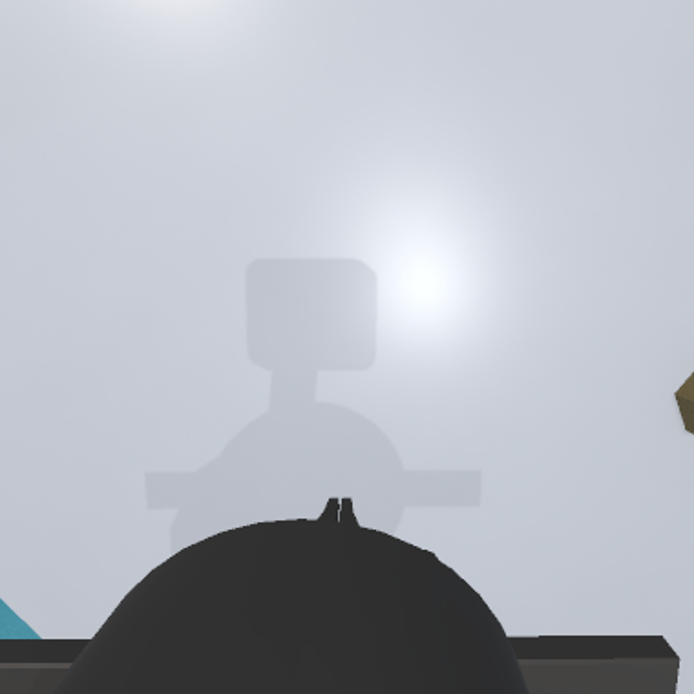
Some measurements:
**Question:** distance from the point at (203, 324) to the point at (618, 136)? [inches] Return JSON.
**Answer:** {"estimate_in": 5.9}

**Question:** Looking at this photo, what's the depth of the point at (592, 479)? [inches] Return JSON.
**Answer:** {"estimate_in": 6.9}

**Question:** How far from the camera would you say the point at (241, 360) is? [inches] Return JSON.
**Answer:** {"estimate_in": 6.8}

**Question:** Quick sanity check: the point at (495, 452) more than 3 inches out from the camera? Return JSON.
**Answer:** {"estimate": true}

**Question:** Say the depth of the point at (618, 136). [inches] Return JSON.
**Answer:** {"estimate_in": 6.2}

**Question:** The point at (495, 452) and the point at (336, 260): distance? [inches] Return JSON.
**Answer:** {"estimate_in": 3.4}

